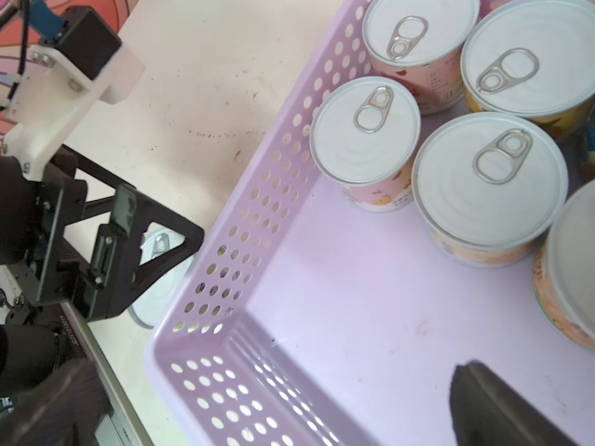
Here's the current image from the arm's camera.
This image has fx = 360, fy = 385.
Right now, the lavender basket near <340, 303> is 19.5 centimeters from the gripper tips.
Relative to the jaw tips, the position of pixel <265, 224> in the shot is higher.
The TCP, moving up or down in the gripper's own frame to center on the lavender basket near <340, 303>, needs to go 11.9 centimeters down.
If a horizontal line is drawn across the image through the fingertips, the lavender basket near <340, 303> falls above it.
